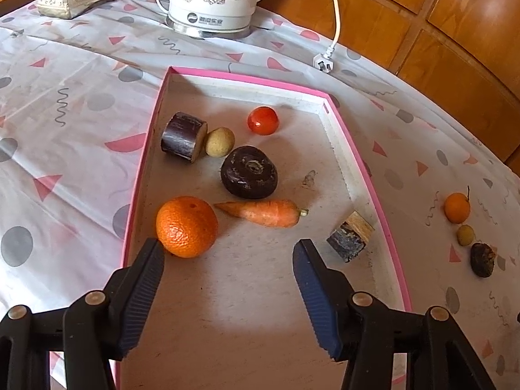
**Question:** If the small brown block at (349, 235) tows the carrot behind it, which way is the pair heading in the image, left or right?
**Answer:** Right

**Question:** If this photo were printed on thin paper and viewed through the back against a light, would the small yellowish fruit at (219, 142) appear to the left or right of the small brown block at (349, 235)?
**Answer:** Right

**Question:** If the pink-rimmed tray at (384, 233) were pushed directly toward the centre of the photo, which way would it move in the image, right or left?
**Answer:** Left

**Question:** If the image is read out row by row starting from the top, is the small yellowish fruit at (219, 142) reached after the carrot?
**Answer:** No

